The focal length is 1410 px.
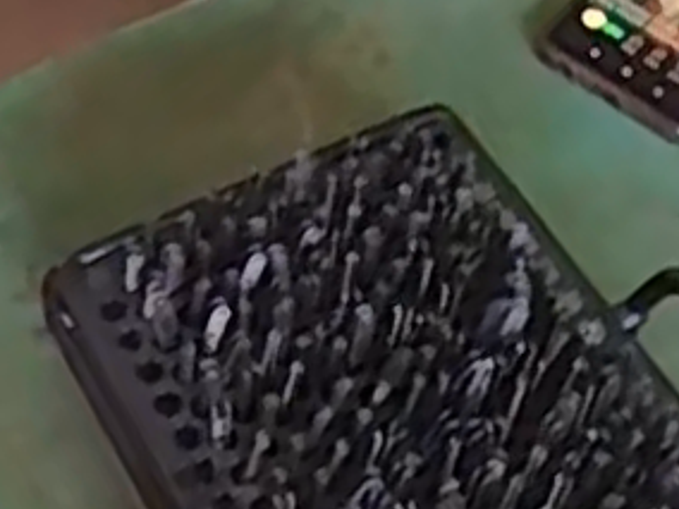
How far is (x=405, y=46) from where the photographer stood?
1.884 ft

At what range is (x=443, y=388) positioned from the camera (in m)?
0.39

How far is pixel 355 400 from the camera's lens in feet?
1.27

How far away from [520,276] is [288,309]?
7.0 cm

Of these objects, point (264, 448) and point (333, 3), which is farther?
point (333, 3)

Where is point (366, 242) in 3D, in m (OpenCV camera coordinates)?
(0.008, -0.004, 0.416)

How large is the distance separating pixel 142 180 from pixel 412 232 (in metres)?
0.15

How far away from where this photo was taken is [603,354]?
40.4 centimetres

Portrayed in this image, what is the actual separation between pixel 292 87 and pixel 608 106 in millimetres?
127

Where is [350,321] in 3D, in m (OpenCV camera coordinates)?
(0.003, 0.019, 0.401)

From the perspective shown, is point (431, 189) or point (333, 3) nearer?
point (431, 189)

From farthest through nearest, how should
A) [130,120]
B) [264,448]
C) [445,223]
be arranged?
[130,120] > [445,223] > [264,448]

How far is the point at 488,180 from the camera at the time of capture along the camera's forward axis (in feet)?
1.46

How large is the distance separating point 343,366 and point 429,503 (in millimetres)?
47

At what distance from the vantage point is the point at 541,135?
0.56m

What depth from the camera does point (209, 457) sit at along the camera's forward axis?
1.279 feet

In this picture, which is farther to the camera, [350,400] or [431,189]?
[431,189]

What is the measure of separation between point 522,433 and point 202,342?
9.3 centimetres

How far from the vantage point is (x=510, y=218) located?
0.43 m

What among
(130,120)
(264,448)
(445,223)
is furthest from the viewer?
(130,120)

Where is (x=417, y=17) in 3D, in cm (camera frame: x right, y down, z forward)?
(3.2, -9.8, 58.5)

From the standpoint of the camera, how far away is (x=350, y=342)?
398mm

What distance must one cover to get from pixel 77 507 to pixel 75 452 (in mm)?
19
